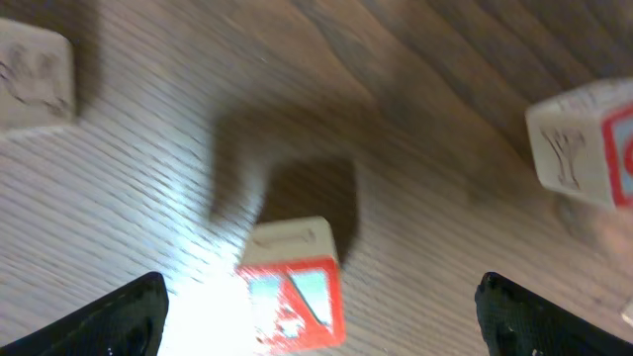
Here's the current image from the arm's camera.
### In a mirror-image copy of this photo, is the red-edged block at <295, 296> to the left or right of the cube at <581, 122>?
right

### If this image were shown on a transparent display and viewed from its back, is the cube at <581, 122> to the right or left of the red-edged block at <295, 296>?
left

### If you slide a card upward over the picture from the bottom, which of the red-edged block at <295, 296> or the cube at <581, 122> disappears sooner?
the red-edged block

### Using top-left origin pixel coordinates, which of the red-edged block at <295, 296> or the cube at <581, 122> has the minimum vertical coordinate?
the cube

